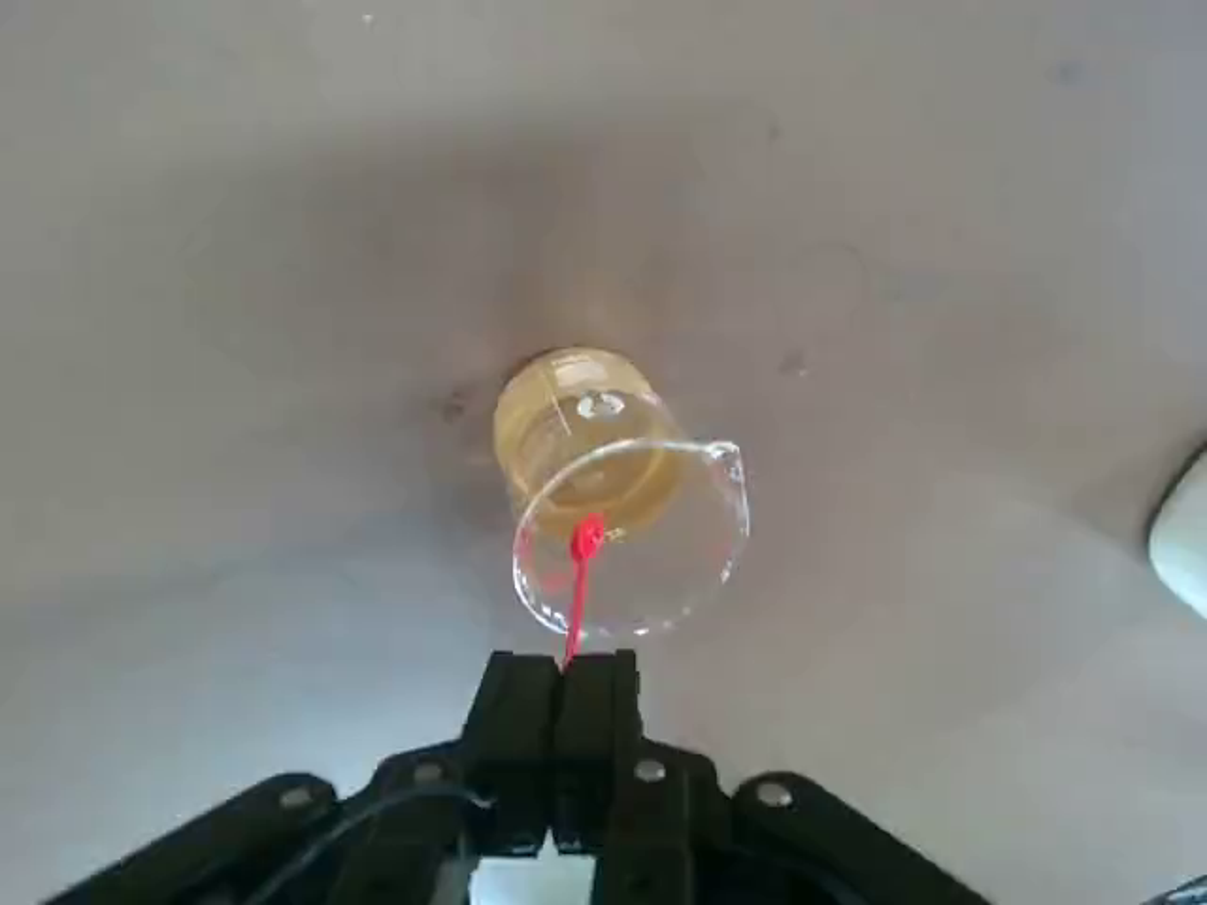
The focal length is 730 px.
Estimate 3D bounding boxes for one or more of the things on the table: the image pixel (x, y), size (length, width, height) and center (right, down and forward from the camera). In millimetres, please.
clear glass beaker: [579, 432]; [78, 75, 91]; [0, 9, 275] mm

